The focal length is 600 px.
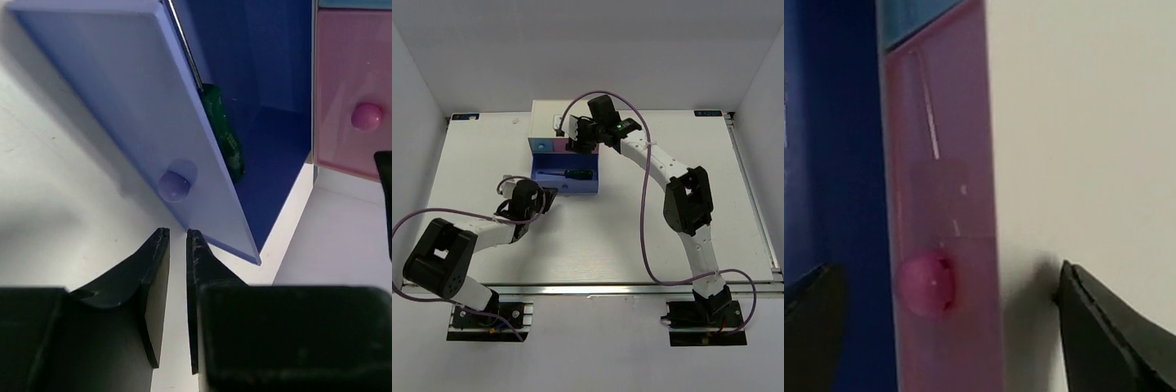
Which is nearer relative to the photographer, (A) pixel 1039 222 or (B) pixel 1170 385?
(B) pixel 1170 385

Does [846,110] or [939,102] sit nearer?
[939,102]

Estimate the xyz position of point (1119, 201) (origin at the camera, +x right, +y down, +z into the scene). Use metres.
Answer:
(0.036, 0.001, 0.154)

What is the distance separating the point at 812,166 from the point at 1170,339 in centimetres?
20.9

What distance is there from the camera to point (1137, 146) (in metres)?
0.16

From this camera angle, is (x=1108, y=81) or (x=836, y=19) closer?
(x=1108, y=81)

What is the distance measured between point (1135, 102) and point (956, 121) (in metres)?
0.05

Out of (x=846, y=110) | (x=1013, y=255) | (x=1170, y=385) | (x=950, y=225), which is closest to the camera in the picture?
(x=1170, y=385)

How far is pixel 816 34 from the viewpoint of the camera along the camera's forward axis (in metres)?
0.27

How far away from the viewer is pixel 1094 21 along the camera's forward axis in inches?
5.92

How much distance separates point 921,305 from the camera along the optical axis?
16.6 centimetres

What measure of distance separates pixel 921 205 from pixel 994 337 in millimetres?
52

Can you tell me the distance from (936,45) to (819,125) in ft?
0.41

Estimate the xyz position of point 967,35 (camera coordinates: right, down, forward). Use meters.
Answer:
(-0.003, -0.039, 0.144)

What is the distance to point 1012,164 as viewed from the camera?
0.14m

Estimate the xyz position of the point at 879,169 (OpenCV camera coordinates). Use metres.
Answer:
(-0.048, -0.012, 0.283)

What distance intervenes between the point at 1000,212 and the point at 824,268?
43 millimetres

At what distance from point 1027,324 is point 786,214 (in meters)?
0.16

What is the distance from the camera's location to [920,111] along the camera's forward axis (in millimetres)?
175

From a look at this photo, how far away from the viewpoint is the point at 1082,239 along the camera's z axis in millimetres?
149

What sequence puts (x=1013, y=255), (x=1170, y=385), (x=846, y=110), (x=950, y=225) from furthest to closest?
(x=846, y=110)
(x=950, y=225)
(x=1013, y=255)
(x=1170, y=385)

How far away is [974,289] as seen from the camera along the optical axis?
0.15 m

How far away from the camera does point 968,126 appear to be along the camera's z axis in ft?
0.48
